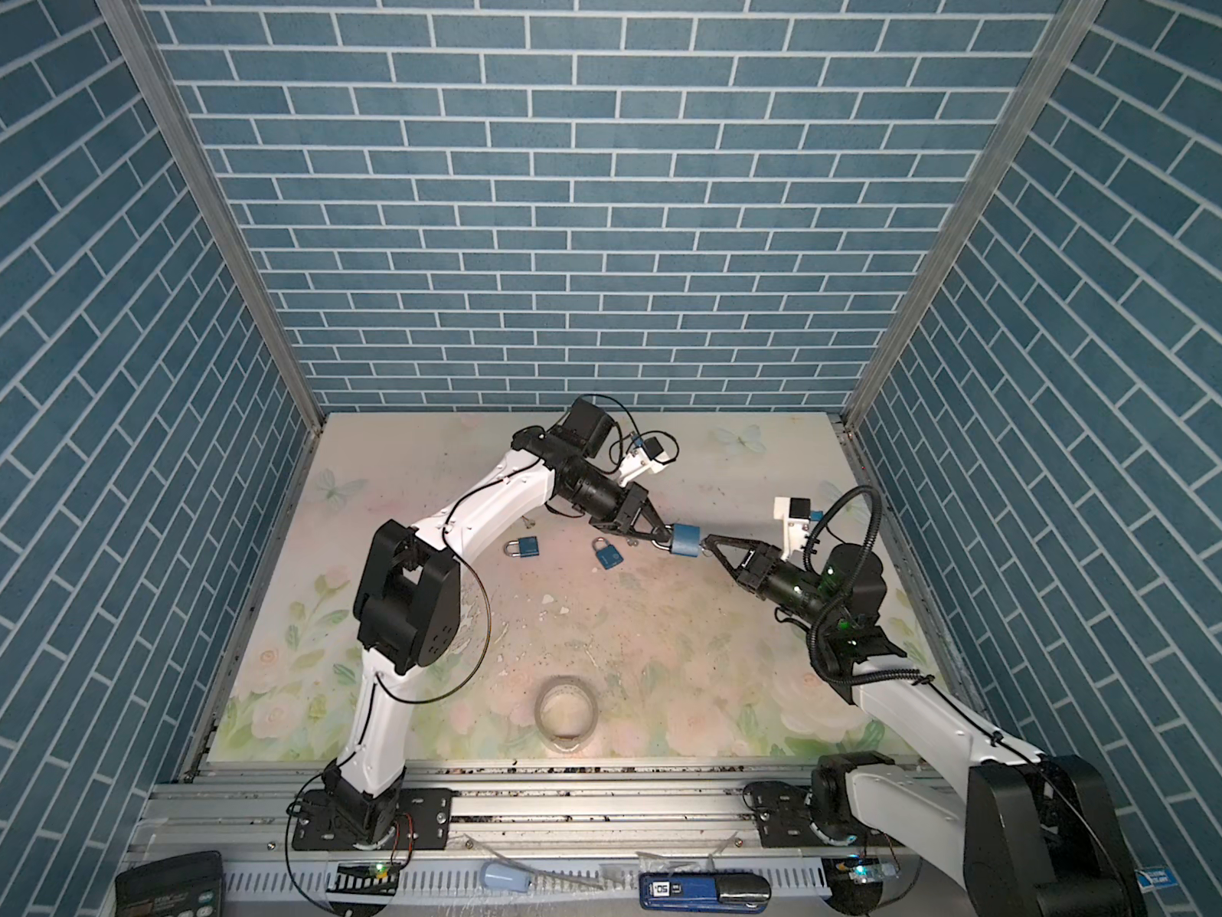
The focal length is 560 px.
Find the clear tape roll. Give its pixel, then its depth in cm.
(566, 709), 84.8 cm
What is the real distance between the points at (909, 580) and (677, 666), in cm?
48.6
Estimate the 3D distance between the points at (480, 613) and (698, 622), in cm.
36.5
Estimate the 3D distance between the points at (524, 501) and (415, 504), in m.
0.51
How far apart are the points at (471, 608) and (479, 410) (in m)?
0.48
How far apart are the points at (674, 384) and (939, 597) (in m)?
0.63
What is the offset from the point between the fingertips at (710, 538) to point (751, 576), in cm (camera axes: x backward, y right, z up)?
9.2, 2.9, -3.7
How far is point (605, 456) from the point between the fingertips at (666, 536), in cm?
14.6
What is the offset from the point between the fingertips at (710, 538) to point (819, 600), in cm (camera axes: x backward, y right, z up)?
11.0, 10.8, -6.3
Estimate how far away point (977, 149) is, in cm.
85.5
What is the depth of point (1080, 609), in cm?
72.6
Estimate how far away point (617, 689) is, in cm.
86.5
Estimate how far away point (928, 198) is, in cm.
90.9
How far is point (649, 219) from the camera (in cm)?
92.8
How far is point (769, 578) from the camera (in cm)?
73.8
